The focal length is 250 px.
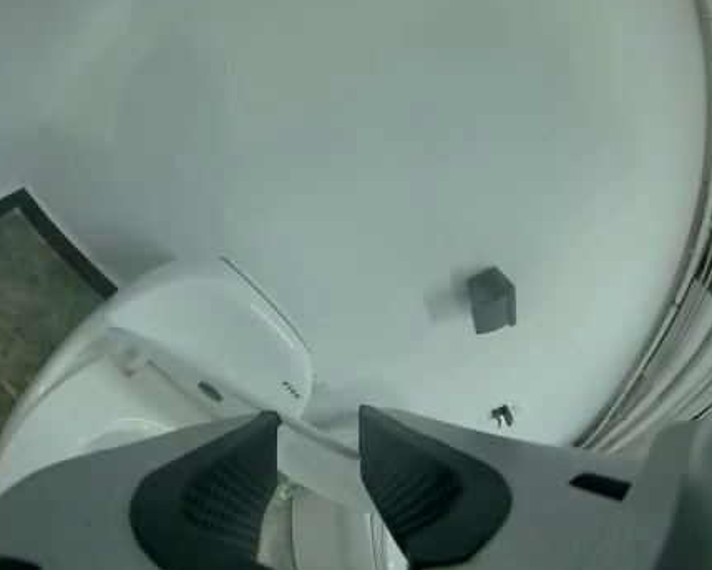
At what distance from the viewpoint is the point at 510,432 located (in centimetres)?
178.5

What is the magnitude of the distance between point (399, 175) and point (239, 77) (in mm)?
387

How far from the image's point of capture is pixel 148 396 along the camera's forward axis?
0.271m

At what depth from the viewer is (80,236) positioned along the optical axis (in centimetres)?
45.8

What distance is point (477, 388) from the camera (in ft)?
3.808

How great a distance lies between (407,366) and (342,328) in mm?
346

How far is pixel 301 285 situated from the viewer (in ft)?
2.194

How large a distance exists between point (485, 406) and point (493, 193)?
123.4cm

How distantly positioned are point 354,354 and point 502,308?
494 mm

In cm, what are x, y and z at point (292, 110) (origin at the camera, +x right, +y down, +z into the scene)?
(-11.3, -34.6, 42.7)

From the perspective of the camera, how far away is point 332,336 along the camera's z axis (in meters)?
0.800

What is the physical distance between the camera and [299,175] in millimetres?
506

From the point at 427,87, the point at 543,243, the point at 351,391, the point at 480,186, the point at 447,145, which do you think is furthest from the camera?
the point at 351,391

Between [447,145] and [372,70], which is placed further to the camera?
[447,145]

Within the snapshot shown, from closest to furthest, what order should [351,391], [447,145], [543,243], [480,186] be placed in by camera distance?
[447,145], [480,186], [543,243], [351,391]

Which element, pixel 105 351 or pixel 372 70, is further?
pixel 372 70

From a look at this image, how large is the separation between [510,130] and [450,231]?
0.942 feet

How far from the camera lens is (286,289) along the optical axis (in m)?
0.671

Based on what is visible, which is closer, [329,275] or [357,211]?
[357,211]

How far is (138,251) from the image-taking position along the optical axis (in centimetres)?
52.8

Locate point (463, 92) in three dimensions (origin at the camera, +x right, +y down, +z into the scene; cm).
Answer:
(24.1, -40.2, 44.9)

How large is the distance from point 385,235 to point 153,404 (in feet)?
1.932

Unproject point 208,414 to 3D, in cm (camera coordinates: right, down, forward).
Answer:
(-24.9, 22.8, 35.8)
